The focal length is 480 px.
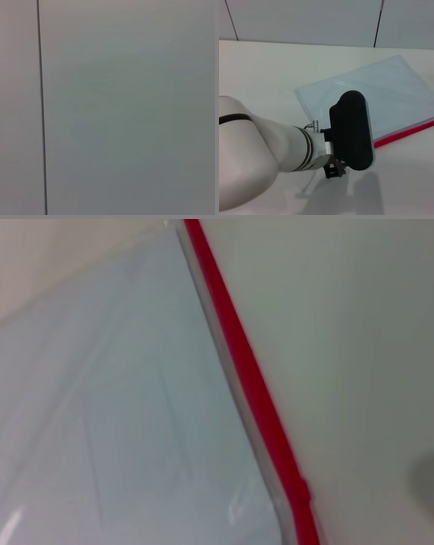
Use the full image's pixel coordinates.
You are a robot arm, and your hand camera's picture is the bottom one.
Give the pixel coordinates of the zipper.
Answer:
(246,370)

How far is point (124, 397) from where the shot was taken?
0.309 metres

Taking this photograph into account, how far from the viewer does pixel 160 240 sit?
1.140 ft

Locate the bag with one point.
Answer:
[96,426]

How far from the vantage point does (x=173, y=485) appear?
0.884ft

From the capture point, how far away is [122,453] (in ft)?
0.968

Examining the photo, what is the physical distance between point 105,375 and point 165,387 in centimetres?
5.2

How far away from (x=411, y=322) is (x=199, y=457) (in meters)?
0.130

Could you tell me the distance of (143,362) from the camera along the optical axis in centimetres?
31.2

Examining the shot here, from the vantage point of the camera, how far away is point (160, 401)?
0.966 feet

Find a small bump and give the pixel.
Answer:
(302,488)

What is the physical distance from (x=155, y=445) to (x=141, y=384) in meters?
0.043

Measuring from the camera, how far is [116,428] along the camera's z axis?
30.4 cm

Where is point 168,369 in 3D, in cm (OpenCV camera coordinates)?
(-3.0, -0.8, 30.0)

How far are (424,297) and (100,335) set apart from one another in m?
0.213

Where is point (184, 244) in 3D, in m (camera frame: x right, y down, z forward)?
(-0.023, -0.095, 0.335)

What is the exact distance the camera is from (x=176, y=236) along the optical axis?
0.341 metres
